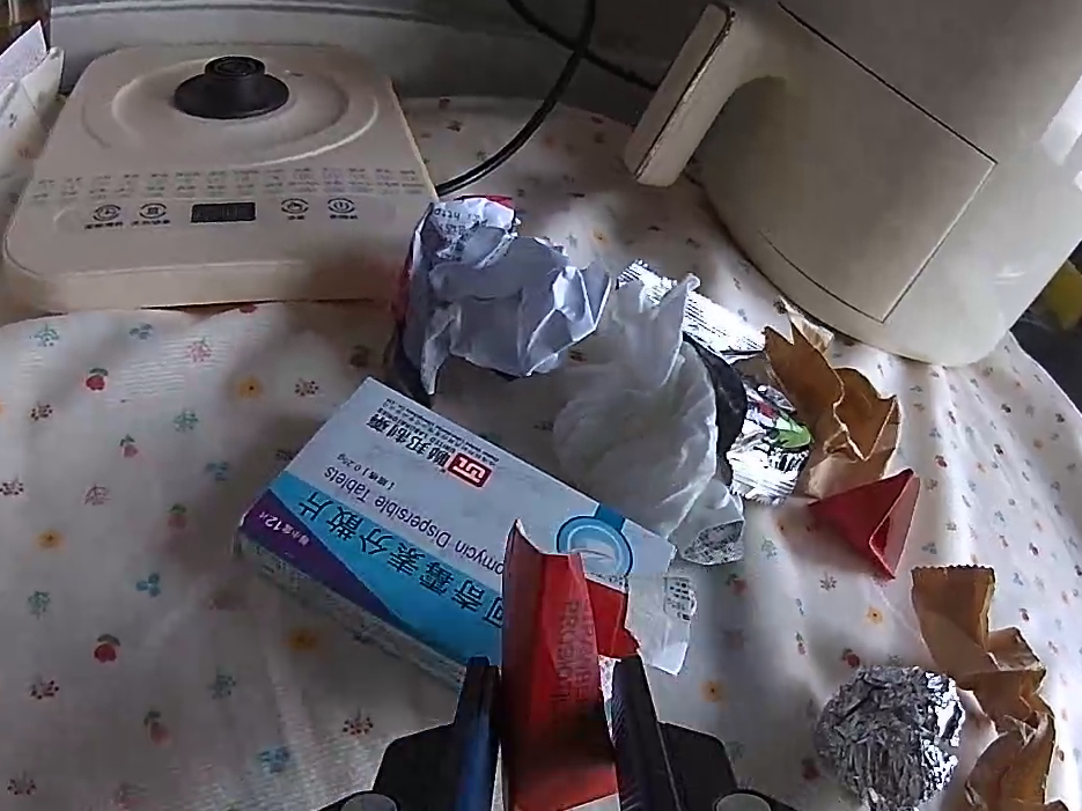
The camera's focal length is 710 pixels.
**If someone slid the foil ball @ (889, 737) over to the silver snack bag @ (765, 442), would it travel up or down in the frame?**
Up

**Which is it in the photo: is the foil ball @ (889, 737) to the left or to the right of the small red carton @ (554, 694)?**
Right

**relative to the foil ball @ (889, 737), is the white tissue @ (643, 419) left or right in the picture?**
Left

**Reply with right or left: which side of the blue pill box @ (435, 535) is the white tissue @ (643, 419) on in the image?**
Right

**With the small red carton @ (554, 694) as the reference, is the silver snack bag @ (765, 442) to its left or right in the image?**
Right

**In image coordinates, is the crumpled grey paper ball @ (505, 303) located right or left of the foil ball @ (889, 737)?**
Left

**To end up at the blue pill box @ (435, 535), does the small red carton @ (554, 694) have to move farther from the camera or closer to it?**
Farther

